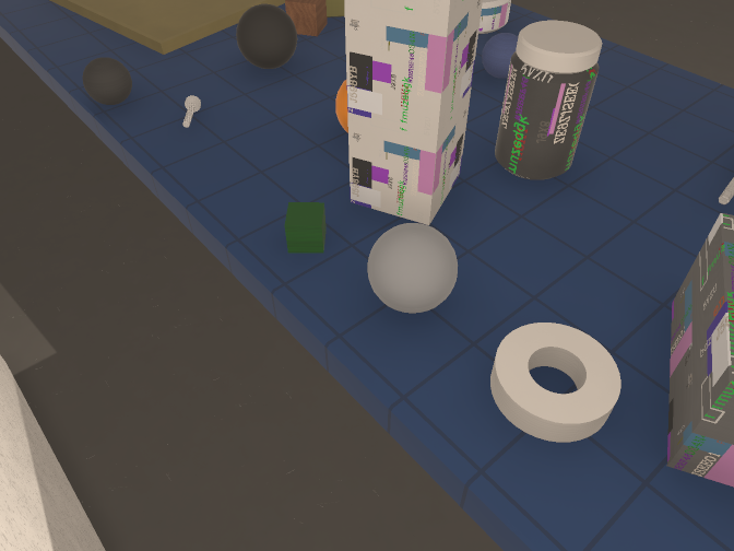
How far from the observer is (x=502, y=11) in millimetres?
670

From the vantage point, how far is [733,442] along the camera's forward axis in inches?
11.12

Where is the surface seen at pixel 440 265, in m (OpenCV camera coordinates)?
(0.044, -0.006, 0.353)

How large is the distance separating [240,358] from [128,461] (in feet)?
1.07

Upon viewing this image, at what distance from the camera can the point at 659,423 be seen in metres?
0.33

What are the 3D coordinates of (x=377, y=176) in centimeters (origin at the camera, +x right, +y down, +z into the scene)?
(0.8, -7.3, 43.8)

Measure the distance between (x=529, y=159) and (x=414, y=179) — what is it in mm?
106

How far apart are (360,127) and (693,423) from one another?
0.27 metres

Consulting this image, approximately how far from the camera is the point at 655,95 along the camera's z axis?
1.912 ft

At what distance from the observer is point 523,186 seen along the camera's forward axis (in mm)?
482

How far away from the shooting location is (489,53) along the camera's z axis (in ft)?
1.91

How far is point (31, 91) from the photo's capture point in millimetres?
2312

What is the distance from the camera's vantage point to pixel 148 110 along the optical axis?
1.858 ft

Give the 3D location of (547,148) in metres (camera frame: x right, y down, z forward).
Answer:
(0.139, -0.098, 0.459)

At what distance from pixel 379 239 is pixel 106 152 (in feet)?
6.28

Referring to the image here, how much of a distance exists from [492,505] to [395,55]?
0.26 metres

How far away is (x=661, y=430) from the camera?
328mm

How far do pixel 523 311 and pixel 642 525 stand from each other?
143 millimetres
